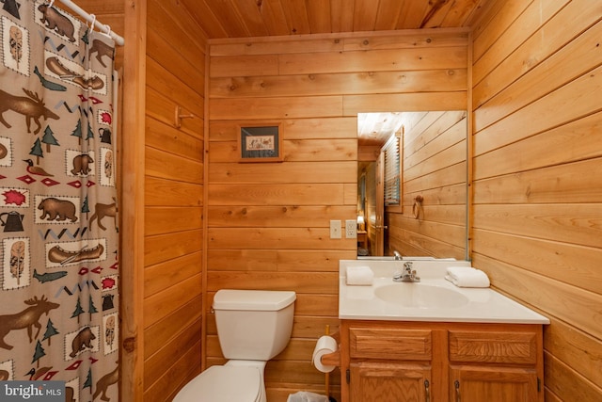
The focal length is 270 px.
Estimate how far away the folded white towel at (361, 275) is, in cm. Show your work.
Edge pixels: (345, 275), (373, 275)
Actual span ≈ 16.2 cm
Span in the image = 373 - 345 = 28 px
Distance = focal length * actual span / span in the image = 270 * 16.2 / 28 = 156.2 cm
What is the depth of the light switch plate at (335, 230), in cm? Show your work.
Edge pixels: (335, 220), (335, 239)
Actual span ≈ 12.4 cm
Span in the image = 239 - 220 = 19 px
Distance = focal length * actual span / span in the image = 270 * 12.4 / 19 = 176.2 cm
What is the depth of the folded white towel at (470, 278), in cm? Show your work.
Edge pixels: (444, 276), (489, 278)
Actual span ≈ 24.3 cm
Span in the image = sqrt((489 - 444)^2 + (278 - 276)^2) = 45 px
Distance = focal length * actual span / span in the image = 270 * 24.3 / 45 = 145.8 cm
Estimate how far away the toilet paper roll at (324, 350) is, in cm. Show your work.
Edge pixels: (325, 335), (325, 373)
Actual span ≈ 18.4 cm
Span in the image = 373 - 335 = 38 px
Distance = focal length * actual span / span in the image = 270 * 18.4 / 38 = 130.7 cm
